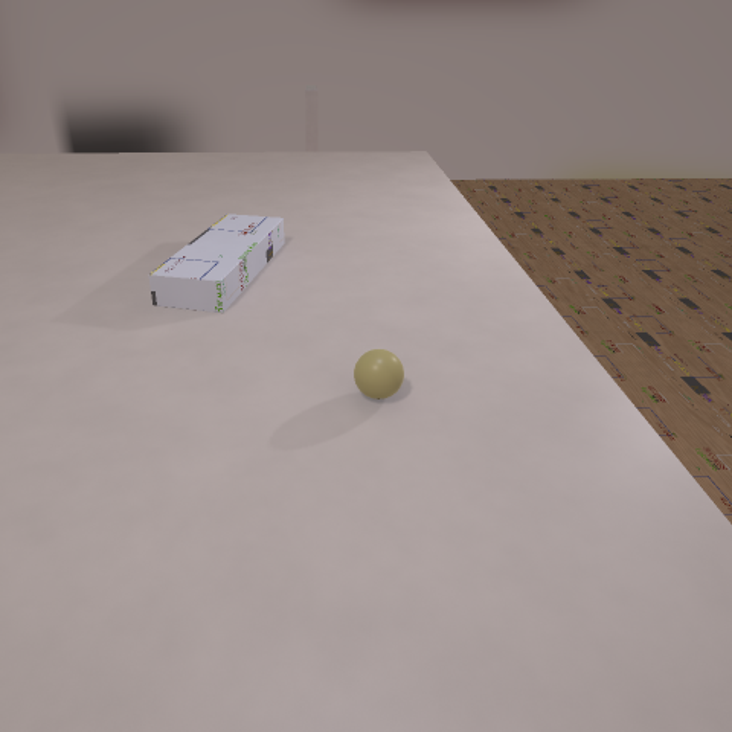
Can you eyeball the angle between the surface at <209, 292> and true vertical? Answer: 0 deg
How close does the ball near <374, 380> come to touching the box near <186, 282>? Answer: 193 millimetres
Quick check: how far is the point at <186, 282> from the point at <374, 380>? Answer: 254 millimetres
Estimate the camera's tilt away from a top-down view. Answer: 60 deg
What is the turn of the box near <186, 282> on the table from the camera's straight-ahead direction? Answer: 8 deg
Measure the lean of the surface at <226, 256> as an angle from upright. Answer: 90 deg
